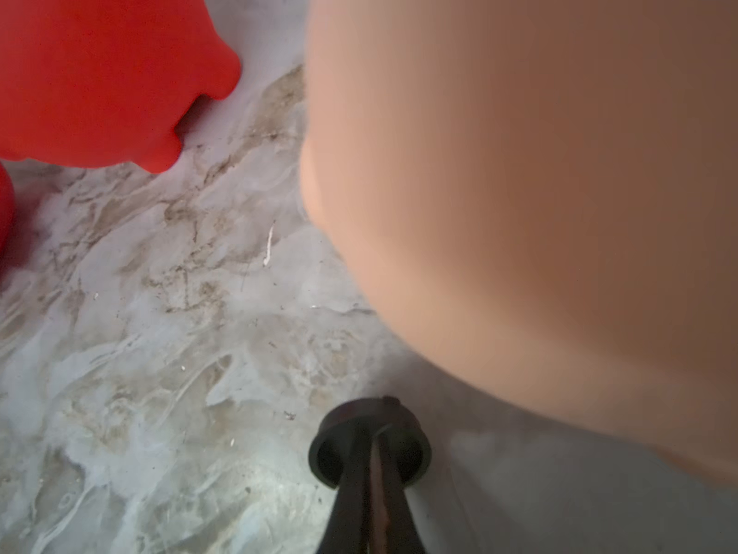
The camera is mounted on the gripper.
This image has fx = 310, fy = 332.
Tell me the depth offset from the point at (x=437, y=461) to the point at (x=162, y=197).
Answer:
6.8 cm
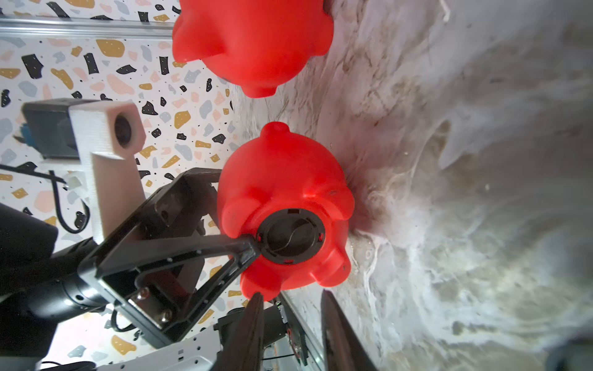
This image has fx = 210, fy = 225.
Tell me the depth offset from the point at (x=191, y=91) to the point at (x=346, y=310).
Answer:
-46.9 cm
